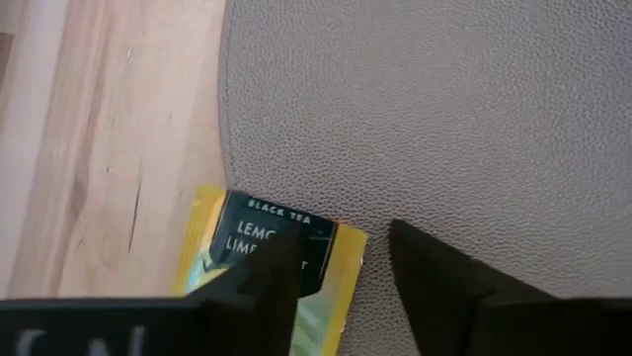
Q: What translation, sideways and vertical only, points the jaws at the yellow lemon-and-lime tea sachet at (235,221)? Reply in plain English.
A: Aiming the tool tip at the yellow lemon-and-lime tea sachet at (235,221) without moving forward requires 0.039 meters to the left and 0.005 meters up.
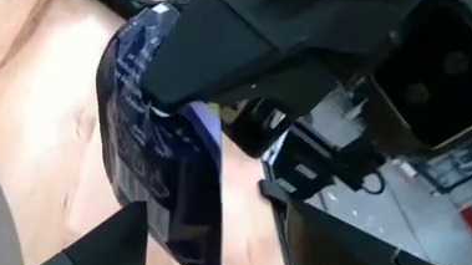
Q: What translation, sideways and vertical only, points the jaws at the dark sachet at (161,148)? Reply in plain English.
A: Aiming the tool tip at the dark sachet at (161,148) without moving forward requires 0.016 meters to the left and 0.020 meters up.
